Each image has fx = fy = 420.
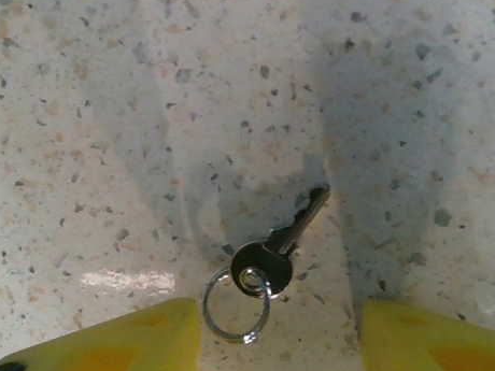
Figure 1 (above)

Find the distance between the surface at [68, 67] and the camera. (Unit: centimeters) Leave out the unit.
9.6

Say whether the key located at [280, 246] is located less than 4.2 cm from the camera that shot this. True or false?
false

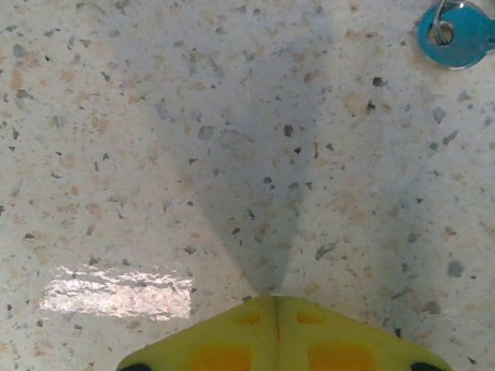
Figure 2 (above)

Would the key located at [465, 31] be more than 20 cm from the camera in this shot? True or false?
false

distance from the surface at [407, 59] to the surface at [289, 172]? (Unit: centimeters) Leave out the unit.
3.4

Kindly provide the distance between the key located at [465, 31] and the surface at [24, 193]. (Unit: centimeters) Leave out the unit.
10.3

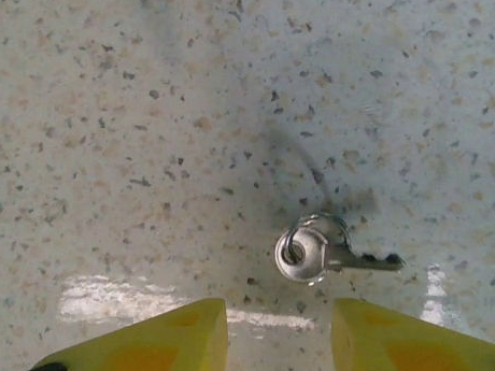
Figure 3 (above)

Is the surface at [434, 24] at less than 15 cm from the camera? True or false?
true

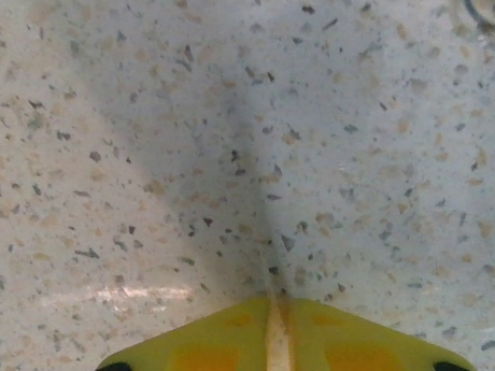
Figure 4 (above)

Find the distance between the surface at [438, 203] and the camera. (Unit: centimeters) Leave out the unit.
8.4

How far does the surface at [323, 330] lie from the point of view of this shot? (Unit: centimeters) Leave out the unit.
7.5

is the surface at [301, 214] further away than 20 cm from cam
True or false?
false

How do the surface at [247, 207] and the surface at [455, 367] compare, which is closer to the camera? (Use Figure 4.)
surface at [455, 367]

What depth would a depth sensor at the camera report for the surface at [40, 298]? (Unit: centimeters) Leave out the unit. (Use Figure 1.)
11.3

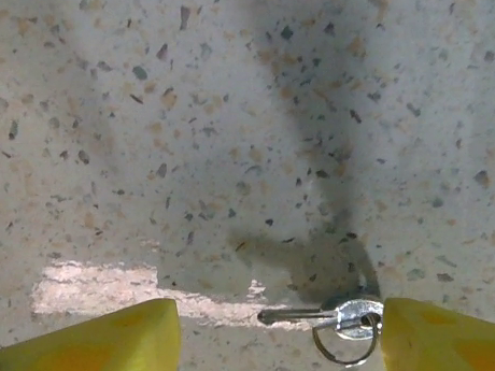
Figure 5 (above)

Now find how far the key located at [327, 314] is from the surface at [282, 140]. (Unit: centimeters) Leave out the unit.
4.4

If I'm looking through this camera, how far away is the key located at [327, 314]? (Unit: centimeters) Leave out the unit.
10.3

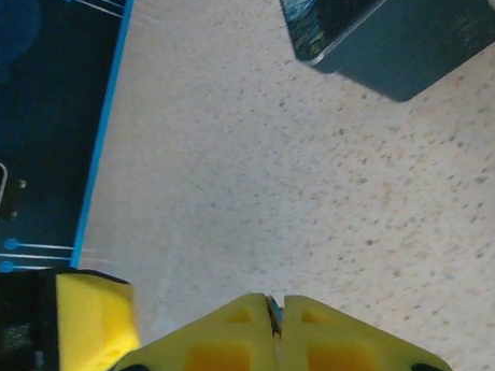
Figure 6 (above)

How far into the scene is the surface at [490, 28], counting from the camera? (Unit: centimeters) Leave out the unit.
18.5

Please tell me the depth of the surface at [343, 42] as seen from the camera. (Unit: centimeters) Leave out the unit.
18.0

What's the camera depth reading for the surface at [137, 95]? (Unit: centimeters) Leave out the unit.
60.8

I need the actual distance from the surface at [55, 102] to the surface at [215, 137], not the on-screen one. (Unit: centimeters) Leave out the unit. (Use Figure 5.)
3.8

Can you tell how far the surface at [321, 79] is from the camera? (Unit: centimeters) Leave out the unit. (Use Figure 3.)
9.6

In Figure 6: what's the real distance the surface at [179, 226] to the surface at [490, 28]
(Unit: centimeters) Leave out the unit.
32.6

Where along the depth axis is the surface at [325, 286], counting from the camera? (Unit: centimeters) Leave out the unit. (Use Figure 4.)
9.2

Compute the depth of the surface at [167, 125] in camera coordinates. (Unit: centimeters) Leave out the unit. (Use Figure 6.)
50.1

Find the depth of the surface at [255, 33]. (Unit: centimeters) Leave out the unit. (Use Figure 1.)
8.5

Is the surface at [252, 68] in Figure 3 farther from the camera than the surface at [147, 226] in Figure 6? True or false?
false

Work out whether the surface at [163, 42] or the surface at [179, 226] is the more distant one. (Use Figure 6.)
surface at [163, 42]

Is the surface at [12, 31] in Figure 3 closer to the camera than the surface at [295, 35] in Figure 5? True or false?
false

